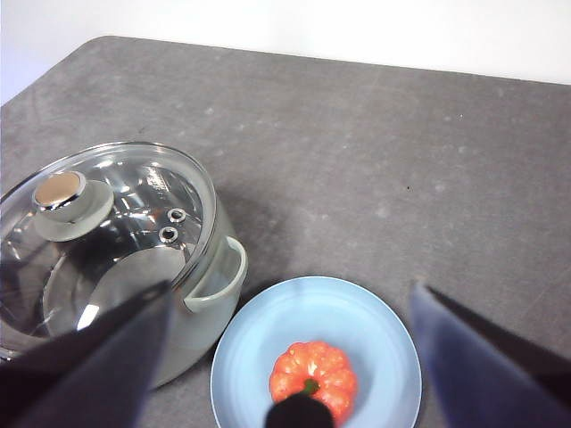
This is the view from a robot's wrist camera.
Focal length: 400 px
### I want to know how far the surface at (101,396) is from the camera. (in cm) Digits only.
9

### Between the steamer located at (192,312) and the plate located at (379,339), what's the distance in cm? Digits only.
19

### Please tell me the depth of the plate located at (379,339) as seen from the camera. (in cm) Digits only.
41

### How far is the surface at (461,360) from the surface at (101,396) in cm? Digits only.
8

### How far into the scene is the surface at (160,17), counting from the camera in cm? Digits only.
86

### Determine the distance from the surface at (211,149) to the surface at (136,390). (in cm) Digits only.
57

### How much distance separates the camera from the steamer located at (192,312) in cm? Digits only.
35

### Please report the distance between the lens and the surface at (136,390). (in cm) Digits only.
10

